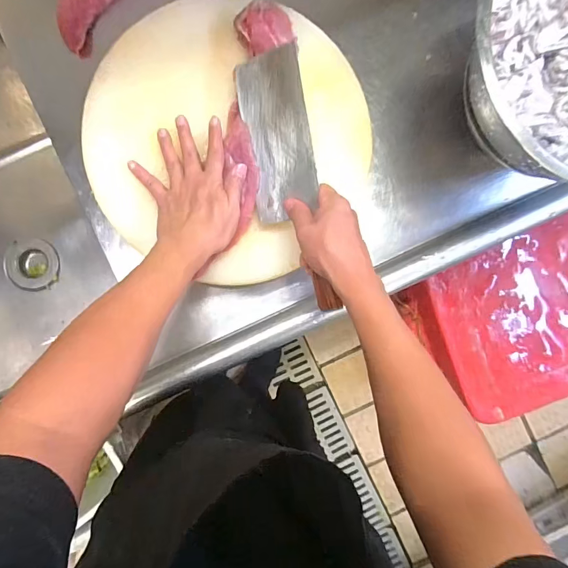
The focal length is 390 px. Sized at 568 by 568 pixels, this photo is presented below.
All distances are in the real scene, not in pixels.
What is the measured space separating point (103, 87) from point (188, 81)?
0.106m

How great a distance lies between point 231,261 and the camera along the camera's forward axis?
0.517 meters

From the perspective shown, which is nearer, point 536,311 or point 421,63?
point 421,63

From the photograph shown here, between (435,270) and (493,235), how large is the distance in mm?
101

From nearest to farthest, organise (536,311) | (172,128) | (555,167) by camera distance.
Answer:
(555,167), (172,128), (536,311)

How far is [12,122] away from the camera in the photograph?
2.907 feet

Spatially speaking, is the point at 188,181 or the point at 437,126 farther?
the point at 437,126

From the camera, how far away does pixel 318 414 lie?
1398mm

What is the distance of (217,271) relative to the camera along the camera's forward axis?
51.4 centimetres

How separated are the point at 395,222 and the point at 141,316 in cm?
41.1

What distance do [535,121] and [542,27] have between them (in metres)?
0.109

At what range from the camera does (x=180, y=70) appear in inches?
19.84

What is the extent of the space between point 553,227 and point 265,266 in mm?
738

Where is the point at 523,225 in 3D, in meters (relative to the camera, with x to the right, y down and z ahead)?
(0.347, -0.083, 0.595)

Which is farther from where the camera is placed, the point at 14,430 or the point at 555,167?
the point at 555,167

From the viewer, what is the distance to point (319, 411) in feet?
4.580

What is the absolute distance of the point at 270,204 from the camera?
48.3 cm

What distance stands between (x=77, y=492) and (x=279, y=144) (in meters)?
0.400

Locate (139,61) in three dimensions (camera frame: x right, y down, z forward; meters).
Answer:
(-0.183, -0.279, 0.499)

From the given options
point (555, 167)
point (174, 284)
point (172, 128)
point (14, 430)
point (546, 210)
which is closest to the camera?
point (14, 430)

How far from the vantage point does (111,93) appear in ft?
1.608

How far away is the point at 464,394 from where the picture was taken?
88.0 centimetres

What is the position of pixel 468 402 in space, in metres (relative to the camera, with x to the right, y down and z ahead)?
(0.406, 0.264, 0.878)
